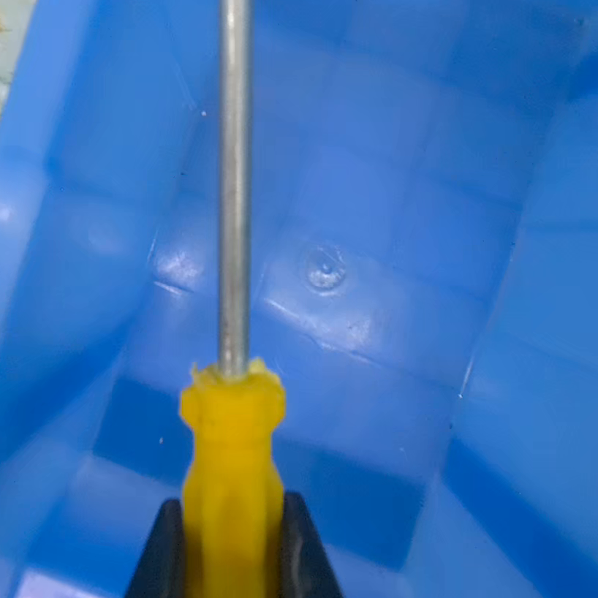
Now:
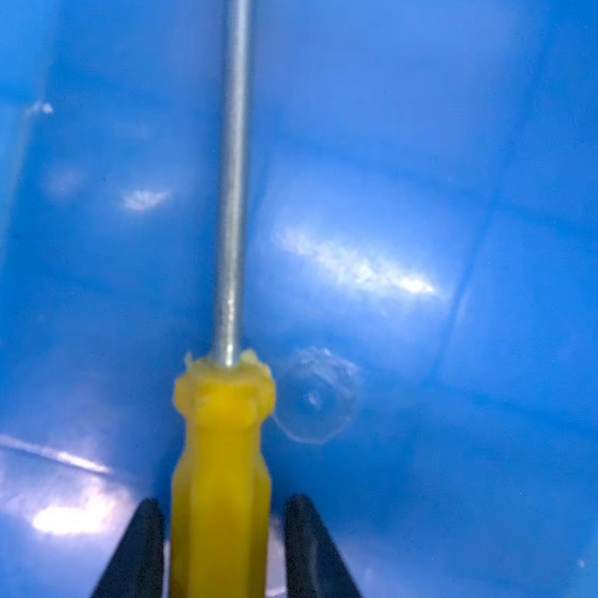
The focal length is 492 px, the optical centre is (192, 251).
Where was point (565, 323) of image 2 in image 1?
[452, 234]
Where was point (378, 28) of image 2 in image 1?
[358, 89]
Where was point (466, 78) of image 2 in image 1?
[399, 113]
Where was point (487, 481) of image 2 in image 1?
[417, 319]
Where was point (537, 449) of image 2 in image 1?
[442, 302]
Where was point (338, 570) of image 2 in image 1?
on the gripper
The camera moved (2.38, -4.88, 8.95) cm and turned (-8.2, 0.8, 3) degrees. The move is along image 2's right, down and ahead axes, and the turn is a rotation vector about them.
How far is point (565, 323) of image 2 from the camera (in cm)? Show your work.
In image 1: (452, 234)
Lens distortion: small
Without the rotation = (452, 234) rotated by (8.2, -0.8, -3) degrees = (445, 149)
Shift in y = 149 − 323 = -174 px
Pixels from centre = 149 − 251 = -102 px
Depth = (focal length × move down − pixels from centre × move ahead) ÷ shift = (492 × (-4.88) − (-102) × 8.95) ÷ (-174) = (-2400.96 − (-912.9)) ÷ (-174) = -1488.06 ÷ (-174) = 8.6 cm
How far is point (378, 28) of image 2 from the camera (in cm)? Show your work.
In image 1: (358, 89)
Lens distortion: small, but non-square pixels can throw off triangulation
Depth ≈ 8.2 cm
